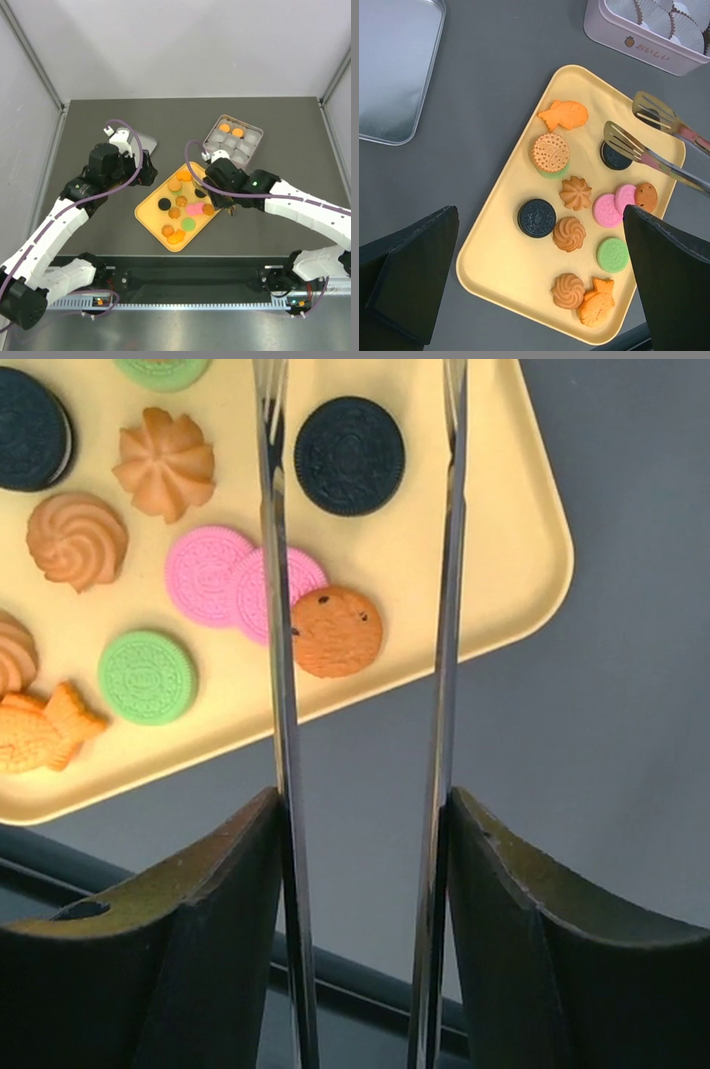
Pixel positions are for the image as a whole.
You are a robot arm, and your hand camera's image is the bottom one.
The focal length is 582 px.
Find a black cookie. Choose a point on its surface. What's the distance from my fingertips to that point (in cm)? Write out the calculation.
Where the fingertips would meet: at (364, 798), depth ≈ 14.9 cm
Black cookie: at (351, 455), depth ≈ 23.5 cm
Ahead = object depth - fingertip depth = 23.5 - 14.9 = 8.6 cm
Right of the fingertips ≈ -0.7 cm
Down from the fingertips ≈ -12.7 cm
Distance = sqrt(ahead^2 + right^2 + down^2) = sqrt(8.6^2 + (-0.7)^2 + (-12.7)^2) = 15.4 cm
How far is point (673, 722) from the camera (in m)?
0.278
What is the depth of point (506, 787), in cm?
28.6
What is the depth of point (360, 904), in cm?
30.3
